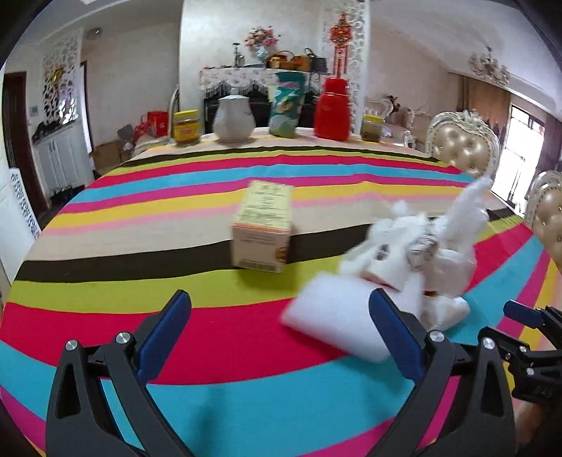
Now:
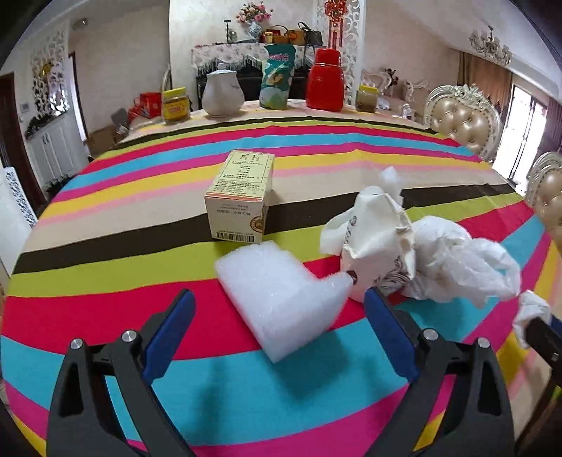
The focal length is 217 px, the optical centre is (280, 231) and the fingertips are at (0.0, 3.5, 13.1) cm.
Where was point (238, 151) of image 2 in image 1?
[259, 182]
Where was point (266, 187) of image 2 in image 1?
[289, 219]
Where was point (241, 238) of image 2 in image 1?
[264, 267]
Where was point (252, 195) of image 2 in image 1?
[279, 227]
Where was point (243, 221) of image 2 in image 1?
[268, 251]
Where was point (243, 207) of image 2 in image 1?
[269, 238]
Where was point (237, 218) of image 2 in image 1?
[261, 248]
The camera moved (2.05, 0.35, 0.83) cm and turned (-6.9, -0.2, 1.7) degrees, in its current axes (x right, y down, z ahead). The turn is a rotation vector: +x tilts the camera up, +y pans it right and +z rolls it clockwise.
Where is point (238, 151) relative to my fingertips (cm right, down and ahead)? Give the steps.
In image 1: (259, 182)
Lens distortion: too large to triangulate
Depth ≈ 23.6 cm
Right of the camera ≈ -4.8 cm
Down from the camera ≈ -9.2 cm
From the fingertips = (right, down, depth) - fingertips = (-4.8, -9.2, 23.6) - (0.0, 3.5, 13.1) = (-4.8, -12.7, 10.5) cm
Between the fingers? no
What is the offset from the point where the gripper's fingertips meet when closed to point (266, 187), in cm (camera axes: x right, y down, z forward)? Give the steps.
In image 1: (289, 219)
Lens distortion: small
With the camera's turn undone = (289, 219) rotated by (6.9, 0.2, -1.7) degrees = (289, 192)
Shift in x = 289 - 266 = 23 px
Pixels from centre = 289 - 280 = 9 px
Depth = (focal length × move right - pixels from centre × move ahead) / shift = (217 × 2.05 - 9 × 0.83) / 23 = (444.85 - 7.47) / 23 = 437.38 / 23 = 19.0 cm
Right of the camera = (x - centre x) × depth / focal length = (266 - 280) × 19.0 / 217 = -1.2 cm
Down from the camera = (y - centre y) × depth / focal length = (187 - 231) × 19.0 / 217 = -3.9 cm
From the fingertips = (right, down, depth) - fingertips = (-1.2, -3.9, 19.0) - (0.0, 3.5, 13.1) = (-1.2, -7.4, 5.9) cm
Between the fingers? no
